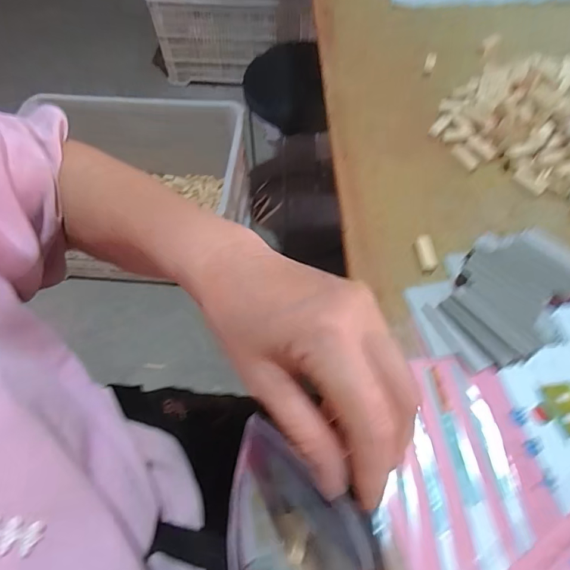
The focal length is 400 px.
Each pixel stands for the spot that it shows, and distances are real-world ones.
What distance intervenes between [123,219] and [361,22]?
46.1 cm

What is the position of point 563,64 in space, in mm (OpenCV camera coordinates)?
(275, -218, 399)

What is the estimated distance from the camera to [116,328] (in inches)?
45.07

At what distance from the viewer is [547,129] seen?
0.39 metres

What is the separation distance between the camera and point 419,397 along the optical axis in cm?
27.6

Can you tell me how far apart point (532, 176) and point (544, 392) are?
0.680 ft

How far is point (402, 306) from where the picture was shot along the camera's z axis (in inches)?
12.34

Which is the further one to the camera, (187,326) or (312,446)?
(187,326)

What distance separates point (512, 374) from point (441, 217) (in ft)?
0.50

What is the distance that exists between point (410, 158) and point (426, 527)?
321 mm

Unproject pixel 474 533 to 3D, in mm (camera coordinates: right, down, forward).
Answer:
(111, 145, 236)

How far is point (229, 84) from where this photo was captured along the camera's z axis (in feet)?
5.60

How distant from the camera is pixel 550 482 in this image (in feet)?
0.82

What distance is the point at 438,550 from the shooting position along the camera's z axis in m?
0.23

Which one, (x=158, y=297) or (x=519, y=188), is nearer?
(x=519, y=188)

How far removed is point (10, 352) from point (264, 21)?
177.1 centimetres

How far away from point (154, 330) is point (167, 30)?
1213 mm

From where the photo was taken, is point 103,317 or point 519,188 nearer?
point 519,188

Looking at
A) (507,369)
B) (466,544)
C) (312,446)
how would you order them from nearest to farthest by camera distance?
(312,446)
(466,544)
(507,369)

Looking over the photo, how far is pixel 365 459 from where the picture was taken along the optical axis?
16.4cm

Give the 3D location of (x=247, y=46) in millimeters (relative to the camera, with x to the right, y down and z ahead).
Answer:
(-149, -953, 1613)

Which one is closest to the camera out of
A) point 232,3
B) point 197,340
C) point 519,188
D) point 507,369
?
point 507,369

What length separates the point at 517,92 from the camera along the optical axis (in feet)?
1.31
